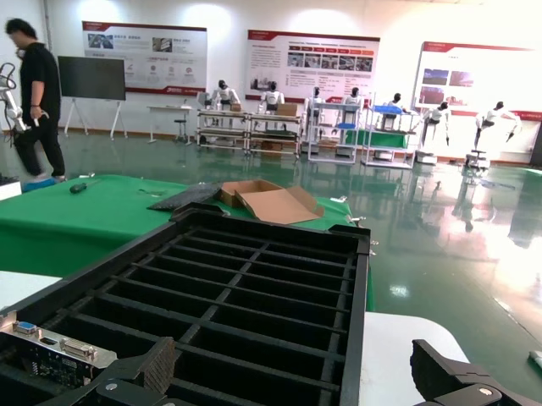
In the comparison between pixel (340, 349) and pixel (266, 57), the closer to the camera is pixel (340, 349).
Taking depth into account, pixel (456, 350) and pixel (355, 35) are 6.85 m apart.
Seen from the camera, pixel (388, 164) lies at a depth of 6.22 m.
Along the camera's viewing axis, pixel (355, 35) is 6.29 m out.
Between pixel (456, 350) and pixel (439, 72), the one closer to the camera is pixel (456, 350).
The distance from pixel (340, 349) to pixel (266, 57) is 6.90 m.
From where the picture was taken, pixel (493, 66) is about 6.16 m away.
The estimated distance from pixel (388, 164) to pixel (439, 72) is 2.03 m.
